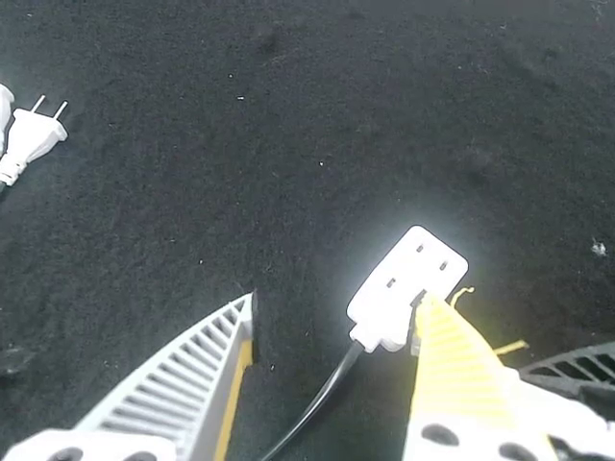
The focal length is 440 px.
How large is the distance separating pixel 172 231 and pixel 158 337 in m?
0.049

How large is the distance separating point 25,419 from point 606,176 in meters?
0.301

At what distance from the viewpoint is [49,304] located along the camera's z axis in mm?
184

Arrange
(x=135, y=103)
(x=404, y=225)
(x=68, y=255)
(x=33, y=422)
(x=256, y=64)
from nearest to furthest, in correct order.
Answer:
(x=33, y=422), (x=68, y=255), (x=404, y=225), (x=135, y=103), (x=256, y=64)

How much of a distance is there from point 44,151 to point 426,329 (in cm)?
20.5

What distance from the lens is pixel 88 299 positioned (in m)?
0.187

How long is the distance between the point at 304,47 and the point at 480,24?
0.126m

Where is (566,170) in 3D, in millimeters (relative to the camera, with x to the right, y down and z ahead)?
(149, -30, 242)

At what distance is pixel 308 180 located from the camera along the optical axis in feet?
0.741

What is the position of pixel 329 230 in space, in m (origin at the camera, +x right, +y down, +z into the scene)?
(0.016, 0.003, 0.212)

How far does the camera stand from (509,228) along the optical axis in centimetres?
22.0

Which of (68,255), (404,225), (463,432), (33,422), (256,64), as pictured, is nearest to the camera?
(463,432)

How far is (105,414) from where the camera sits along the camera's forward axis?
7.9 cm

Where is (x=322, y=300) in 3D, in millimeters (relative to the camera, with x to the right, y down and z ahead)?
(12, 34, 195)

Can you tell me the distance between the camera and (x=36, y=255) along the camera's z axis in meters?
0.194

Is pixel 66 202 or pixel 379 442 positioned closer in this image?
pixel 379 442

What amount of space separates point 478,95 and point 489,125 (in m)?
0.024

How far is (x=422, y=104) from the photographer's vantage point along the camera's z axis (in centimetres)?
25.8

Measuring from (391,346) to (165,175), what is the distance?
0.135 meters

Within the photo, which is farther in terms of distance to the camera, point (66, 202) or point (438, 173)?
point (438, 173)

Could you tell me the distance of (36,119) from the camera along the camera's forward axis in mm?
219

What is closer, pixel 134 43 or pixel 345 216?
pixel 345 216

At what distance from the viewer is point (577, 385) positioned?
0.352 feet
